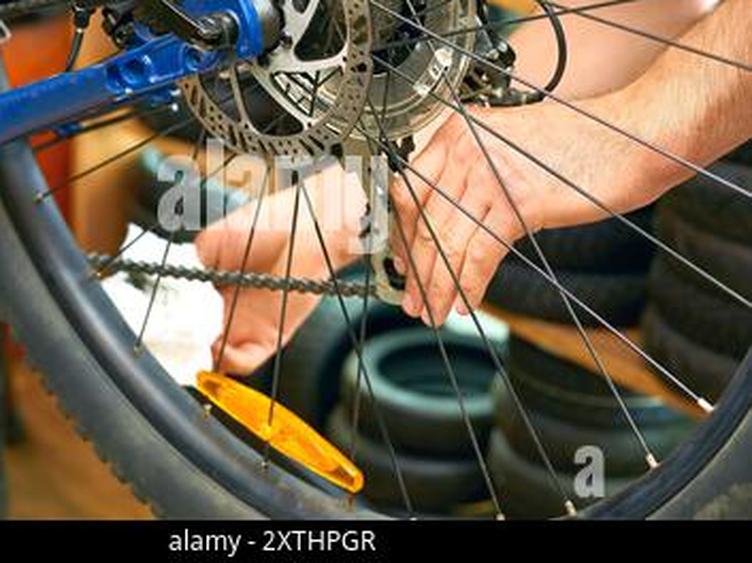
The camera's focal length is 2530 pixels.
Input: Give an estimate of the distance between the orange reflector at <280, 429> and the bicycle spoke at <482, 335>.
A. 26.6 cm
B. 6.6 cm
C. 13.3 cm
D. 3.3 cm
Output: C
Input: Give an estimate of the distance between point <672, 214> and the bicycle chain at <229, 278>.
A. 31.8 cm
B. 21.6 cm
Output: A
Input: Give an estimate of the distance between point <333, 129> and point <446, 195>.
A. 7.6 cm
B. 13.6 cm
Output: A
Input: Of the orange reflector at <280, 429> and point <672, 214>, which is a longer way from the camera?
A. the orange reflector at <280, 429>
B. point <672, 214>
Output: B
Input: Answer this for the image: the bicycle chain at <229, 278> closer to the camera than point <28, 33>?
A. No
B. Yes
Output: B
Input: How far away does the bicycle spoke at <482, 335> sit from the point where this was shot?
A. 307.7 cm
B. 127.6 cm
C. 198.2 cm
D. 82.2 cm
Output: B
